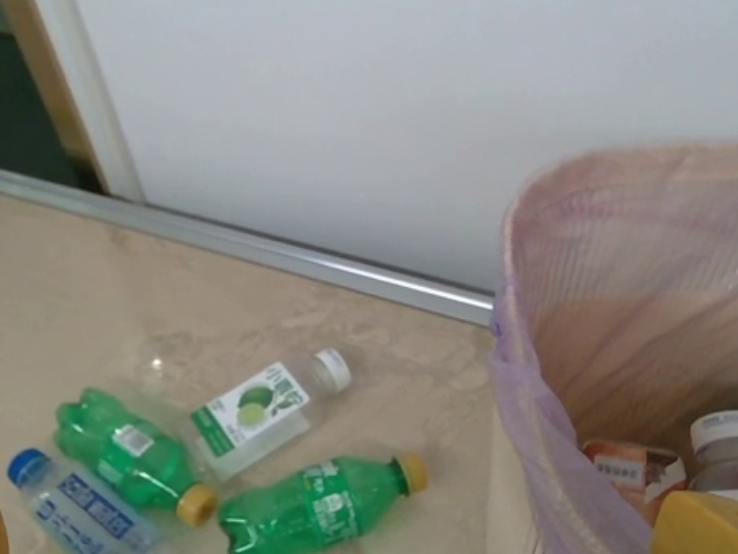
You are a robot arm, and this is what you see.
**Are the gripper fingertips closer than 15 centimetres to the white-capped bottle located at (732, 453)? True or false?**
False

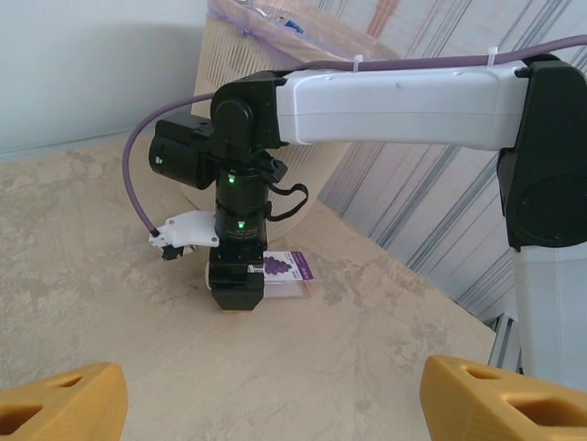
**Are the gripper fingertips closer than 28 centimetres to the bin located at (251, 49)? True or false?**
False

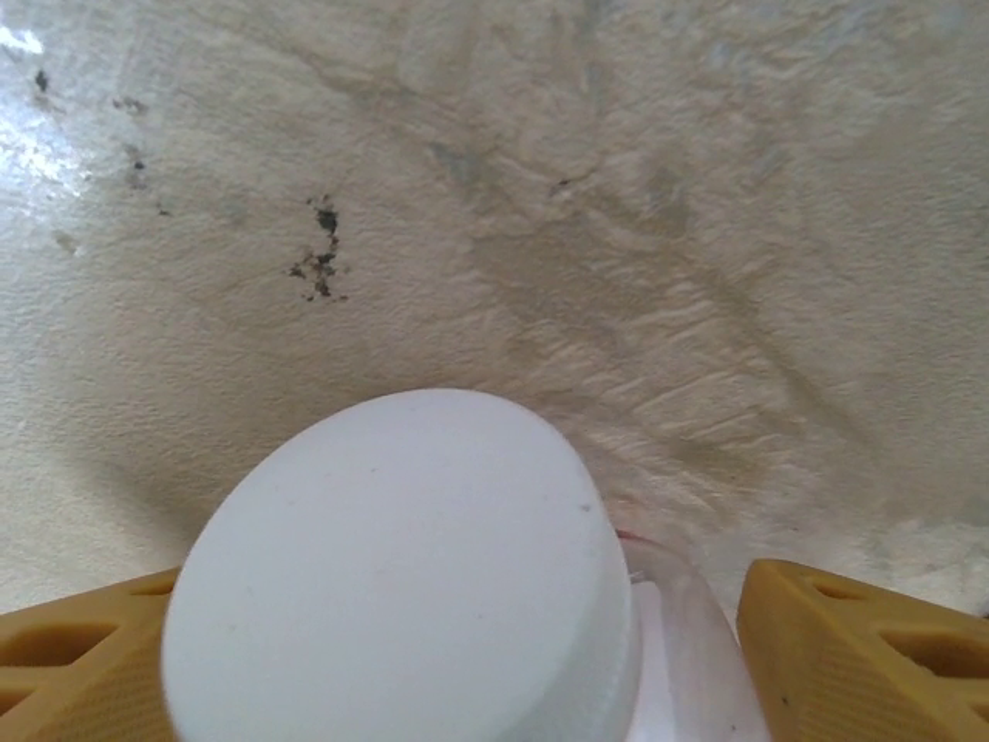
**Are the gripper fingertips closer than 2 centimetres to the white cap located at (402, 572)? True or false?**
False

